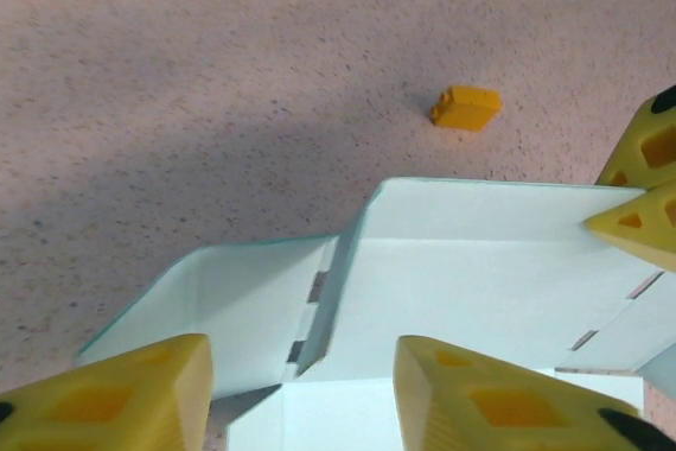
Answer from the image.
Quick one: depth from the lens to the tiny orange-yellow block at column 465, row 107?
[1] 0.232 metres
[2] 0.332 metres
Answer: 2
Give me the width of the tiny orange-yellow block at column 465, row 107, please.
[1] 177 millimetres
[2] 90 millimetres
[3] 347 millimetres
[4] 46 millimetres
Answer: 4
